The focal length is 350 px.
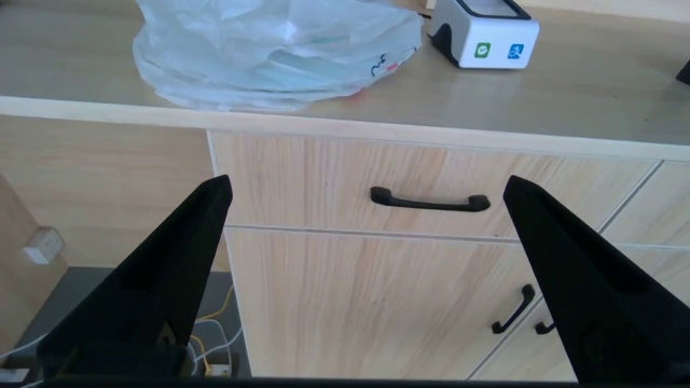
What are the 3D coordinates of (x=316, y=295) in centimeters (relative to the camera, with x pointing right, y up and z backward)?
(-5.6, -15.2, -57.2)

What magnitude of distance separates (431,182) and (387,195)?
54 millimetres

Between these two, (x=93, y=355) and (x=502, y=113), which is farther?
(x=502, y=113)

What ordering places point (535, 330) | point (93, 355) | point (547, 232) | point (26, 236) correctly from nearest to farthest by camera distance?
1. point (93, 355)
2. point (547, 232)
3. point (535, 330)
4. point (26, 236)

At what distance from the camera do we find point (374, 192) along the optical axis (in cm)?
41.2

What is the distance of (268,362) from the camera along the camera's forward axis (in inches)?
29.73

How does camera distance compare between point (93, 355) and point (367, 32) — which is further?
point (367, 32)

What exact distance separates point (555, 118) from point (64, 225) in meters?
1.431

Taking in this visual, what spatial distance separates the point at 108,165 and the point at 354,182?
0.941 m

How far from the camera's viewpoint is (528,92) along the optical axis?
0.416m

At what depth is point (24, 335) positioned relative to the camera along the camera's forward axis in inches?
44.44

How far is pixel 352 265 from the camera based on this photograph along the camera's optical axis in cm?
51.8

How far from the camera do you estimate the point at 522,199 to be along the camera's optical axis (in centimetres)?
11.9

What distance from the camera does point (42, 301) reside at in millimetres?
1181

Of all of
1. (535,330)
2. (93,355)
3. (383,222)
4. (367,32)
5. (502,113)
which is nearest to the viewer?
(93,355)

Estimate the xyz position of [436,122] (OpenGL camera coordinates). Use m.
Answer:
(0.086, 0.081, -0.356)

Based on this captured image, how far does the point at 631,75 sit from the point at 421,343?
0.551 m

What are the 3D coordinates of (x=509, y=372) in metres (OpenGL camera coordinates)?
(0.349, -0.374, -0.776)

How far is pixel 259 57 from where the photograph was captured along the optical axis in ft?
1.000

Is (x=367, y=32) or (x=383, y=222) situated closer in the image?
(x=367, y=32)

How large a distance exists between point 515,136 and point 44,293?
1.530 meters

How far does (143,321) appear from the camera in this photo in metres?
0.071

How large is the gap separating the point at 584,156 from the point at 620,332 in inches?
14.85
